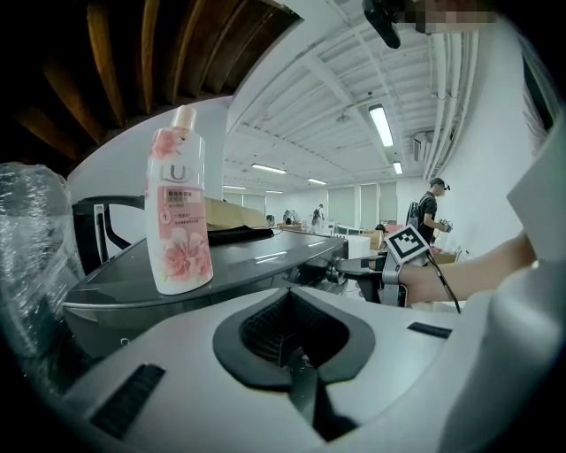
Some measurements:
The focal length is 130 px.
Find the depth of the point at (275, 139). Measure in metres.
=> About 2.539 metres
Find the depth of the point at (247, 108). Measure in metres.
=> About 1.402 metres
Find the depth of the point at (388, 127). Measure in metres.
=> About 1.414 metres
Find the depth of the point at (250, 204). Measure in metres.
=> About 5.527 metres
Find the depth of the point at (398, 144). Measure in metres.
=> About 2.220 metres
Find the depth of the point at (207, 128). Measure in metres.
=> About 1.216 metres
